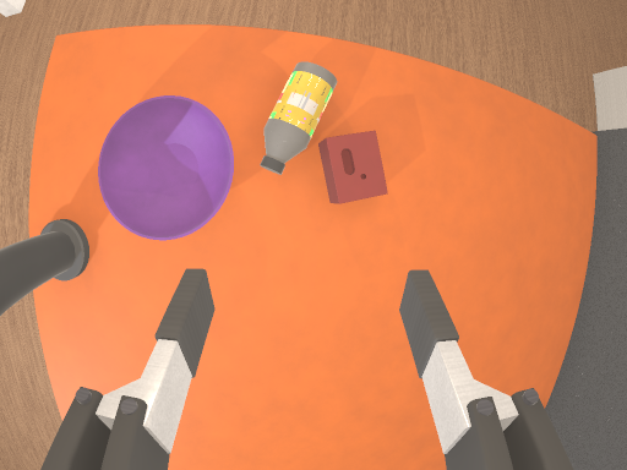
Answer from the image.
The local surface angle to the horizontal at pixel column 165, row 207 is 31°.
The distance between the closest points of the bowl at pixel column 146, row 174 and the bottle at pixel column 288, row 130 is 3 cm.
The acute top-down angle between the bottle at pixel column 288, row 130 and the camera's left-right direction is 66°.
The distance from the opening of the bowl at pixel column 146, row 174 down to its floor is 5 cm.
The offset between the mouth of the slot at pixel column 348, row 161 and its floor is 1 cm.
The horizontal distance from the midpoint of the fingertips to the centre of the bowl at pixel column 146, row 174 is 15 cm.
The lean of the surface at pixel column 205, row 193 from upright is 55°.
